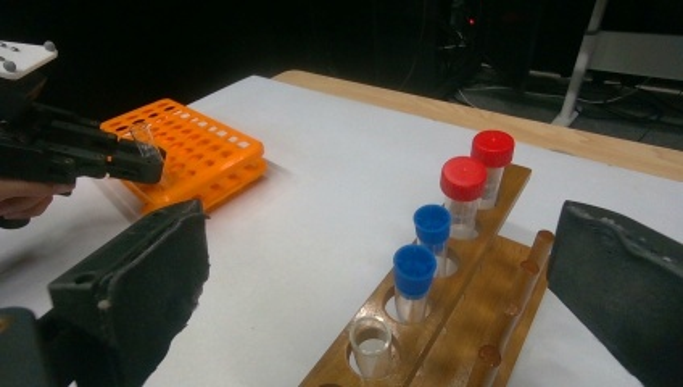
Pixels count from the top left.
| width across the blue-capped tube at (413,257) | 1.3 cm. |
